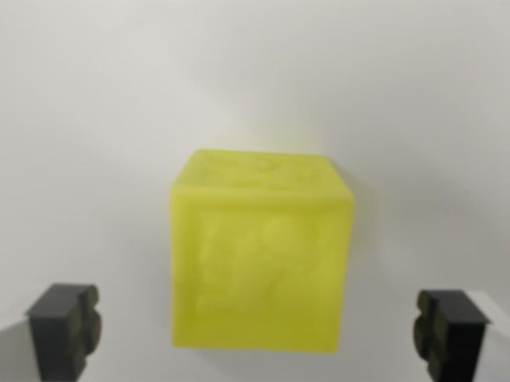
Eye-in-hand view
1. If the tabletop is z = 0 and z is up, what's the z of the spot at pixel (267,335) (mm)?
50 mm
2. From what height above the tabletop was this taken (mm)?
161 mm
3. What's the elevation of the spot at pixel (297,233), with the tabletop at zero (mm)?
47 mm
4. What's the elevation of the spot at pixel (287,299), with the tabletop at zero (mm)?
47 mm
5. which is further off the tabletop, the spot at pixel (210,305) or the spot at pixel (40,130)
The spot at pixel (210,305)
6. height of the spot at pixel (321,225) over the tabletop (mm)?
48 mm
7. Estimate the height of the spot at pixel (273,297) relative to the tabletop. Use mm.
47 mm
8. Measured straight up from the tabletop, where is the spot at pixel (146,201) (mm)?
0 mm
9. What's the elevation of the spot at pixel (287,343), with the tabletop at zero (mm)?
50 mm
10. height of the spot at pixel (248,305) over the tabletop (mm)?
48 mm
